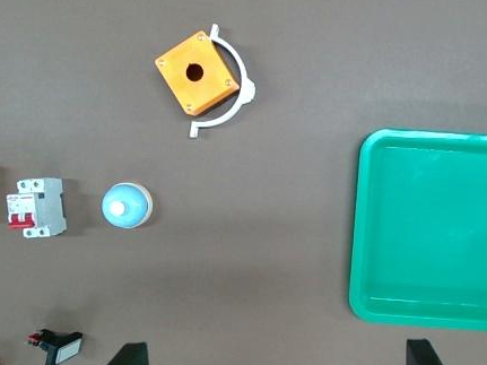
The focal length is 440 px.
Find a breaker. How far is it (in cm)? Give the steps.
Pixel: (36, 205)
Edges: (34, 179), (38, 237)
Apparent size = sqrt((38 - 34)**2 + (237 - 179)**2) = 58 px
True size ~ 7.6 cm
Depth = focal length * true size / apparent size = 440 * 7.6 / 58 = 57.7 cm
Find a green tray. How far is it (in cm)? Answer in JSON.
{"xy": [480, 227], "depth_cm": 60.6}
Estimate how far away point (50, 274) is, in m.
0.627
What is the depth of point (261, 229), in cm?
61.4
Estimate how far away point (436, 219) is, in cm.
60.7
